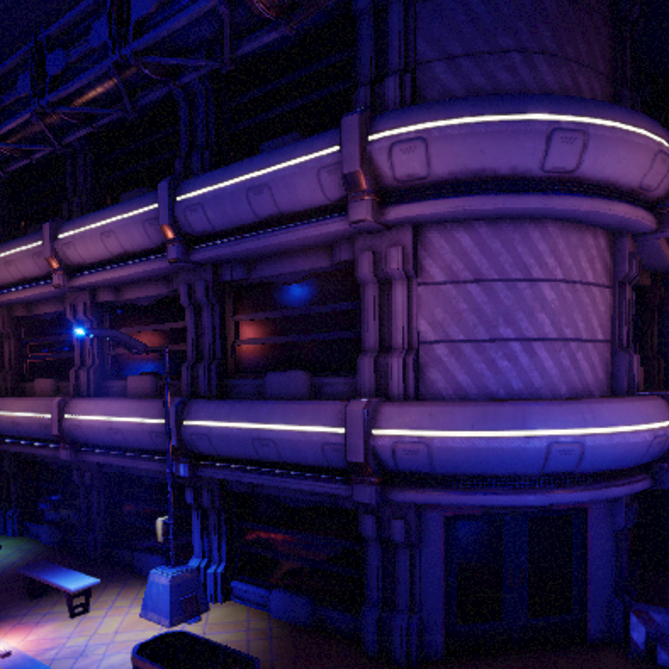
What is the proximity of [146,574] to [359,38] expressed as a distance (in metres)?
13.1

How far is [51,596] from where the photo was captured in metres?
12.5

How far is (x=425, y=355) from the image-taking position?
370 inches

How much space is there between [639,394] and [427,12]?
768 cm

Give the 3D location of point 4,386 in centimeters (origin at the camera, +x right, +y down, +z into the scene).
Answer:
(-1085, 183, 1817)

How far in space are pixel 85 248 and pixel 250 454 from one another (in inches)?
288

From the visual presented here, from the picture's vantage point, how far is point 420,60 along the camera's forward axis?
9.85 m

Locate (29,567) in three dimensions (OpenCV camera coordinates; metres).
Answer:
(-7.23, 5.59, 12.49)

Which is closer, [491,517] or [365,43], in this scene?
[491,517]

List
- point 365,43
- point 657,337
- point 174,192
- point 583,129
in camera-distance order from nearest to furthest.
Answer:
point 583,129 < point 365,43 < point 174,192 < point 657,337

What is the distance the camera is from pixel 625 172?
897cm

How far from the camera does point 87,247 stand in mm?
14138

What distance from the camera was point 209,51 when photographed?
42.5 ft

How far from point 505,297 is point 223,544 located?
8.21 meters

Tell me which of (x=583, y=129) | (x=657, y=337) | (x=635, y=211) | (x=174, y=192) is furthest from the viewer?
(x=657, y=337)

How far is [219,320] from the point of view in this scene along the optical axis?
12487 millimetres

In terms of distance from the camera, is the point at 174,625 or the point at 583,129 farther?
the point at 174,625

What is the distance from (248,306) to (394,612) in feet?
23.3

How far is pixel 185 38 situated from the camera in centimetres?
876

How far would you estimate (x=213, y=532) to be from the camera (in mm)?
12104

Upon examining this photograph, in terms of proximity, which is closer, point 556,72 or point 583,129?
point 583,129

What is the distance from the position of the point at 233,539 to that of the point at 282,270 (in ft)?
20.3

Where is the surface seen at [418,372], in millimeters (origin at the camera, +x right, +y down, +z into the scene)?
(1473, 715, 9395)
